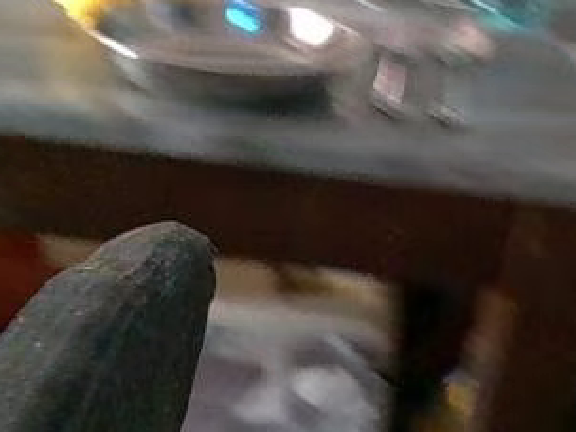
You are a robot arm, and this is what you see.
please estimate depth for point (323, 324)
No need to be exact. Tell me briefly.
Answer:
The depth is 98 cm.
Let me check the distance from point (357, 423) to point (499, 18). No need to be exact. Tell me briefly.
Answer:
Close to 46 cm.
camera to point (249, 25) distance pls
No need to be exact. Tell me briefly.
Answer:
The depth is 50 cm.
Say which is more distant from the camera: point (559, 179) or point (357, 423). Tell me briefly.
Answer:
My answer is point (357, 423).
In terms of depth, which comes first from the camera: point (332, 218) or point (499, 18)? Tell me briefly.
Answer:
Point (332, 218), by the look of it.
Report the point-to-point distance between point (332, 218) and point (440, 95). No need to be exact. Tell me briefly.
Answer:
Just about 11 cm.
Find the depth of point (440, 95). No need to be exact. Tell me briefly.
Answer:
The camera is 47 cm from point (440, 95).
